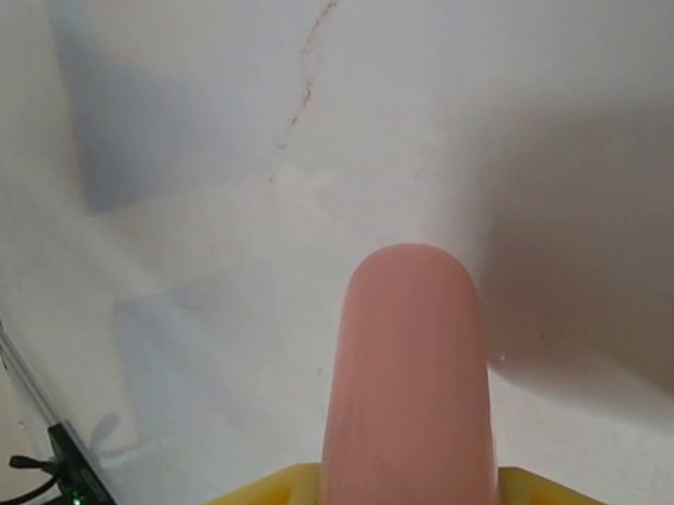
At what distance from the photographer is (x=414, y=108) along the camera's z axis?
12.2cm

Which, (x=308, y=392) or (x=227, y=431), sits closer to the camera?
(x=308, y=392)

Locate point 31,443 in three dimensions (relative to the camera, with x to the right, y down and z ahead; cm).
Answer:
(-36.5, 23.0, 82.7)

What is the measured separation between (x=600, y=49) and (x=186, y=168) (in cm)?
15.0

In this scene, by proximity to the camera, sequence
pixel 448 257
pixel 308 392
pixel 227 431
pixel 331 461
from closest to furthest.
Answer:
pixel 331 461, pixel 448 257, pixel 308 392, pixel 227 431

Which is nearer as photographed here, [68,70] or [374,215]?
[374,215]

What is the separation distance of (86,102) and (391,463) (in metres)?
0.240

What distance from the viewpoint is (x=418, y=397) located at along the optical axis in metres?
0.078

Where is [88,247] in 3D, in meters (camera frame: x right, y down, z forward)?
(-0.121, -0.002, 0.338)

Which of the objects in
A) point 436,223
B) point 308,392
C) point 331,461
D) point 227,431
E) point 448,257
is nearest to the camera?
point 331,461

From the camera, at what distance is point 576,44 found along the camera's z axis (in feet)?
0.300

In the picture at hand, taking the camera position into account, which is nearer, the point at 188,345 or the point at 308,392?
the point at 308,392

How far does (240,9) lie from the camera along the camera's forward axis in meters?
0.161

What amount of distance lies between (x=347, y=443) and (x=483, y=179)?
0.185ft

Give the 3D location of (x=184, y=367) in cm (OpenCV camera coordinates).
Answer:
(-6.1, 4.7, 27.7)

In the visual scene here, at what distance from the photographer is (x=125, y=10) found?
0.707ft

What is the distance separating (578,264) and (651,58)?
1.32 inches

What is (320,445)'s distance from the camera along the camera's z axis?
0.648ft

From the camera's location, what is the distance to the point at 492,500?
73 millimetres

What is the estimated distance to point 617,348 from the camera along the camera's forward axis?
10.1cm

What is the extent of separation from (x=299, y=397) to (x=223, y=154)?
0.074 metres

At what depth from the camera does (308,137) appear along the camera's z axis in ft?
0.504

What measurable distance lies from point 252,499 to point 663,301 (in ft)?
0.206
